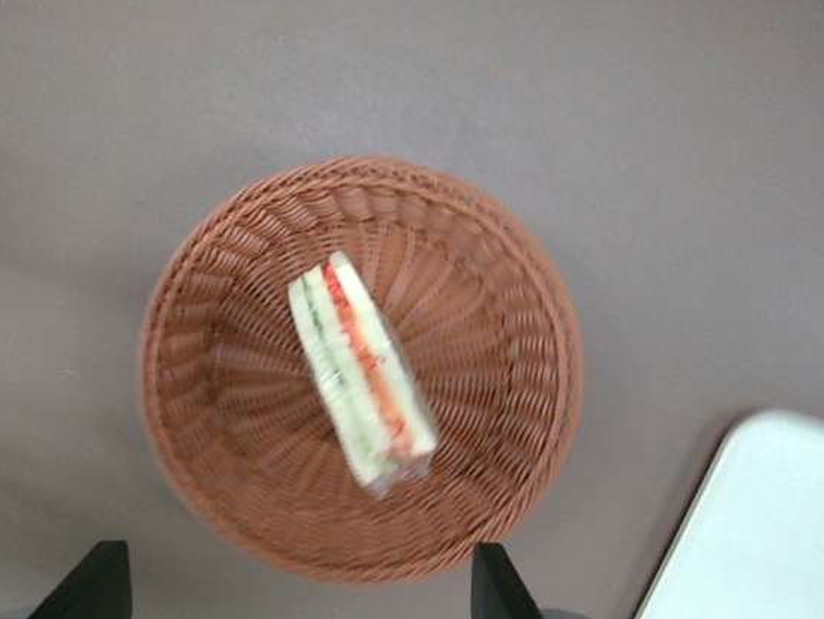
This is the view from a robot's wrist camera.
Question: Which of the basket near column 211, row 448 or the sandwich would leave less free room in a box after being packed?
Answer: the basket

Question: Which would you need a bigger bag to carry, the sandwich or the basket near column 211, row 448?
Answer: the basket

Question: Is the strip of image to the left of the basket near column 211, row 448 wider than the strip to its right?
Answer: no

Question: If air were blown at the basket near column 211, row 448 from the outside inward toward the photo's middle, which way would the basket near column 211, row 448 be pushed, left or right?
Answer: right

